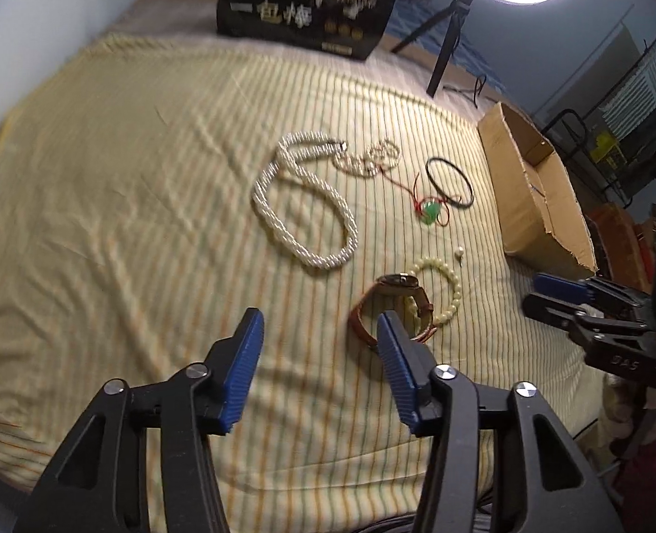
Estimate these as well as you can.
Tell me if the spot at x=232, y=146 is farther away than the spot at x=448, y=53. Format: JSON
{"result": false}
I'd like the distance from the camera to the spot at x=283, y=108. Report lengths in cm. Format: JSON
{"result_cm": 25.6}
Camera-to-spot at x=338, y=221 range in cm? Format: JSON
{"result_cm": 22.9}
Ranking the spot at x=369, y=59 and the spot at x=341, y=434 by distance from the camera, which comes out farther? Format: JSON
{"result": "spot at x=369, y=59"}
What is the depth value of the spot at x=479, y=395 in cm? Format: JSON
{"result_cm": 7.2}
